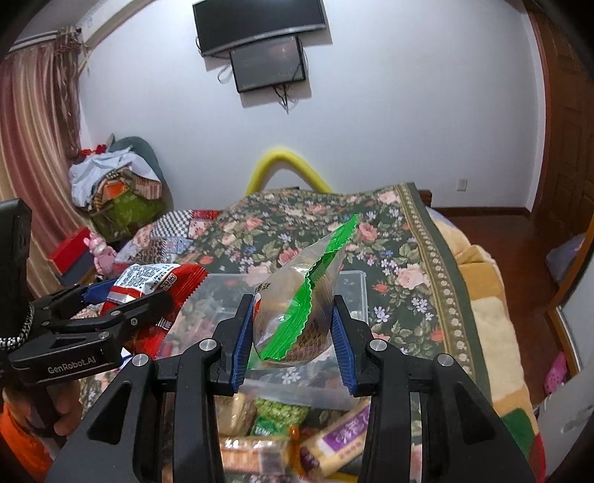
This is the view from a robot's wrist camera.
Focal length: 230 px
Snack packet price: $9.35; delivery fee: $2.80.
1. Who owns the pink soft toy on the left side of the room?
Can't tell from the photo.
2. Distance of the spot at (392, 246) relative to the yellow curved tube located at (281, 155), in centimetres? A rough figure will do. Leave out the unit.
110
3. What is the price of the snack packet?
The snack packet costs $9.35.
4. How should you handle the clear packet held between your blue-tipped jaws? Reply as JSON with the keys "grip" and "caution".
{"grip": "gentle, just firm enough that it doesn't slip", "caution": "avoid squeezing hard, as the thin wrapper could burst or the contents be crushed"}
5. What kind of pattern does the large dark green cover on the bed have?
It has a floral pattern with pink and pale flowers and leaves.
6. which one closer to camera, the yellow curved tube located at (281, 155) or the spot at (328, 324)?
spot at (328, 324)
